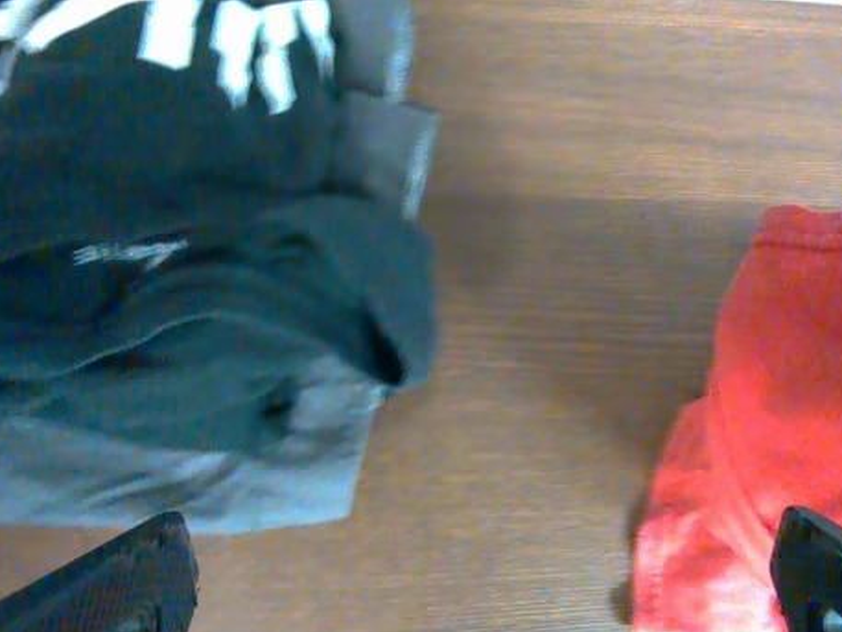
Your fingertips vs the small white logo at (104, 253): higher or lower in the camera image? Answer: Lower.
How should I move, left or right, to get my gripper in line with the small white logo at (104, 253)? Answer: Left.
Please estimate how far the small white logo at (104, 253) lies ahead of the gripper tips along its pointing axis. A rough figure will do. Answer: About 13 centimetres.
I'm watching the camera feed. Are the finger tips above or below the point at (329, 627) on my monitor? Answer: Above.
